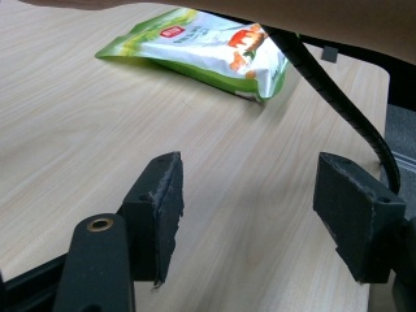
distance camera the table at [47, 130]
That's 23.8 cm.

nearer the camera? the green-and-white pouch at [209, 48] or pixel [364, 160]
pixel [364, 160]

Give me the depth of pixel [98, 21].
Maybe 39.4 cm.

